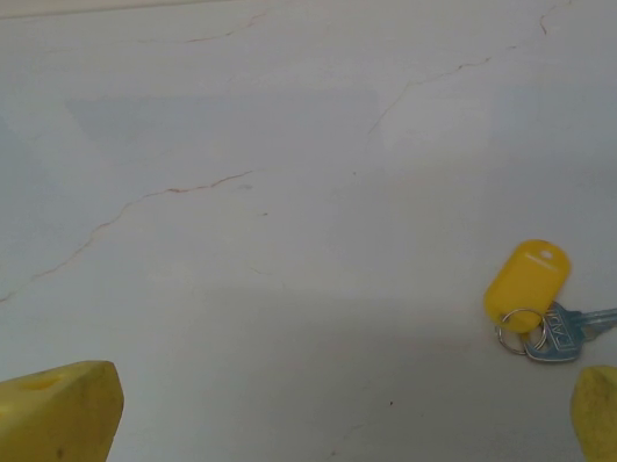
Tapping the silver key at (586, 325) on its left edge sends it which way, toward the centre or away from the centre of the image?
away from the centre
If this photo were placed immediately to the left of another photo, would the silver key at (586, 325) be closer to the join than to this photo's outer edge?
yes
